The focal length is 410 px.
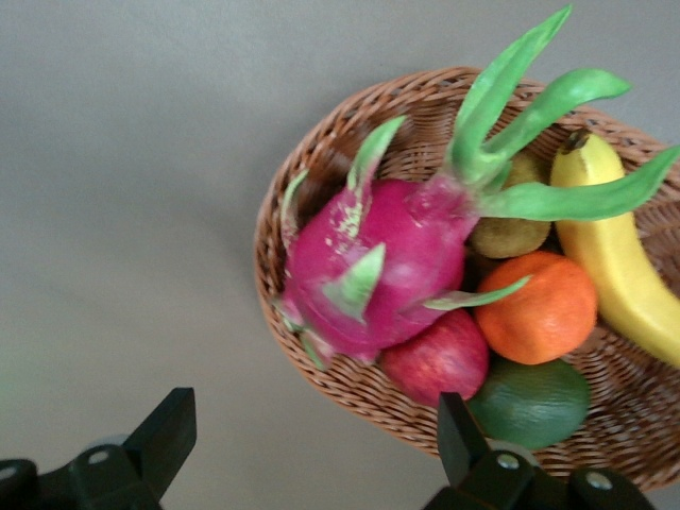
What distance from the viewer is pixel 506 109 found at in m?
0.242

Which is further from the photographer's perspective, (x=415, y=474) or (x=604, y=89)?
(x=415, y=474)

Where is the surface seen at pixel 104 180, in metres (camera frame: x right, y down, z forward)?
(-0.197, -0.065, 0.336)

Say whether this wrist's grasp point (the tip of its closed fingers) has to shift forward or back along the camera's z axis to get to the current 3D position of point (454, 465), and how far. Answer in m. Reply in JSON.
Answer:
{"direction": "back", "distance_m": 0.037}

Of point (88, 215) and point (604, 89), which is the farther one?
point (88, 215)

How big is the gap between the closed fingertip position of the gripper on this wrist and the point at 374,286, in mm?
72

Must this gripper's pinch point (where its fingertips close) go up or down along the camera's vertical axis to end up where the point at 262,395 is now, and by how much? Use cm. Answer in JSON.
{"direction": "down", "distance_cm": 6.1}

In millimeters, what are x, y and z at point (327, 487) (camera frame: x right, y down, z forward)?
(-15, 217, 390)

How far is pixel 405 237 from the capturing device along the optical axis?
21.0cm

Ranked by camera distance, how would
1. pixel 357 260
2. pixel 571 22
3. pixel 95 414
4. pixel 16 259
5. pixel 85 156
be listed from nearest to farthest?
pixel 357 260 < pixel 571 22 < pixel 85 156 < pixel 16 259 < pixel 95 414

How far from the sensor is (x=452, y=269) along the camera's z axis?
0.732ft

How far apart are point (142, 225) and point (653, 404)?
0.425 m

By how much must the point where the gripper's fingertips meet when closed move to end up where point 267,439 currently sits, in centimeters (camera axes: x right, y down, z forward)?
(-6.1, 10.6, 22.0)

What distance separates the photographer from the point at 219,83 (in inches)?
12.06

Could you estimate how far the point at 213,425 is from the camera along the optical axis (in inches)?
15.24

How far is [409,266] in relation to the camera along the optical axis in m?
0.210

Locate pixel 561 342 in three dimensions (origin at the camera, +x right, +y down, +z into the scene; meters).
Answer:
(0.132, 0.050, 0.248)

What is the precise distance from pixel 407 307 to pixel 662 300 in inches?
7.00

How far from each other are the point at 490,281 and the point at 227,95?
0.232 meters

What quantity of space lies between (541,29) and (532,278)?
0.446 feet

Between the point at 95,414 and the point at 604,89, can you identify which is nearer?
the point at 604,89

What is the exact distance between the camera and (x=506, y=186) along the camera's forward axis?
249 millimetres

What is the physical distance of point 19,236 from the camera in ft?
1.179

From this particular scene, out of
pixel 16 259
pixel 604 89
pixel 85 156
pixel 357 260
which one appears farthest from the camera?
pixel 16 259

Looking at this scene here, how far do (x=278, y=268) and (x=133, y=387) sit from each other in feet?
0.744

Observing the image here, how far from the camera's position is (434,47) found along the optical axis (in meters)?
0.283

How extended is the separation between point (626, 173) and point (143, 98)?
13.31 inches
